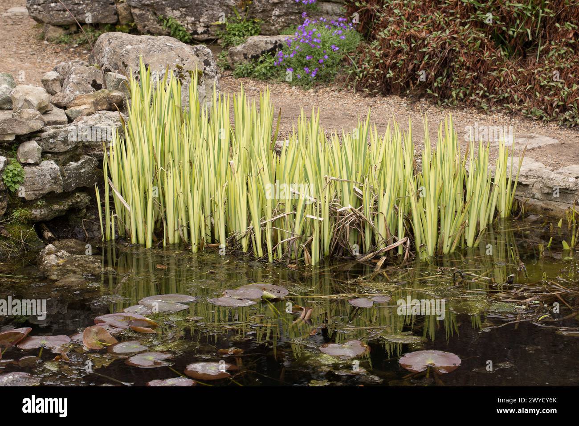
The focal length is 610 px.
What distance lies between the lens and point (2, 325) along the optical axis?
9.65 feet

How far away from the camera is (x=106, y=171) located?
412 centimetres

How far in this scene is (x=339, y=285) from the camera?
11.2ft

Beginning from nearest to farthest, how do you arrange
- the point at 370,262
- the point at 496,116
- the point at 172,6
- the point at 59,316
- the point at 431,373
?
the point at 431,373, the point at 59,316, the point at 370,262, the point at 496,116, the point at 172,6

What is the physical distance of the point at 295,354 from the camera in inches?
104

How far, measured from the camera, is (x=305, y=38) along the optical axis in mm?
7496

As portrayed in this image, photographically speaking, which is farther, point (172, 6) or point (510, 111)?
point (172, 6)

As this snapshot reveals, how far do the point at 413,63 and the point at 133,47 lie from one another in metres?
3.03

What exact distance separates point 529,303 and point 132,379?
198 centimetres

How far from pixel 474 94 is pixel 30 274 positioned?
488cm

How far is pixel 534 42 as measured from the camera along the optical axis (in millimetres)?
6855

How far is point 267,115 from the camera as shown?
4.25m

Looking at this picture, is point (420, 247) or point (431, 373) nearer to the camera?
point (431, 373)

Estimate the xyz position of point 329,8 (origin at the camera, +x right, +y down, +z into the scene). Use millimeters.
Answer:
(549, -2788, 8266)

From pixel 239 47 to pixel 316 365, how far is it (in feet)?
19.6

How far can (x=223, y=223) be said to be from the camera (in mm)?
3807

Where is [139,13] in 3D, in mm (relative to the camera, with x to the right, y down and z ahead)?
(-1975, -2633, 7996)

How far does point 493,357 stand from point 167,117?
2.62 meters

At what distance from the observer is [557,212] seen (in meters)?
4.45

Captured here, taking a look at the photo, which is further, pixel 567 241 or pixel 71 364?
pixel 567 241

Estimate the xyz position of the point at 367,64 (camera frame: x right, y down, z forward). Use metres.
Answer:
(0.92, -1.74, 7.11)

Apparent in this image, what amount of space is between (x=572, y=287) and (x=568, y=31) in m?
4.32

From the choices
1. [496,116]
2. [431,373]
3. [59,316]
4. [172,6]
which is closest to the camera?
[431,373]
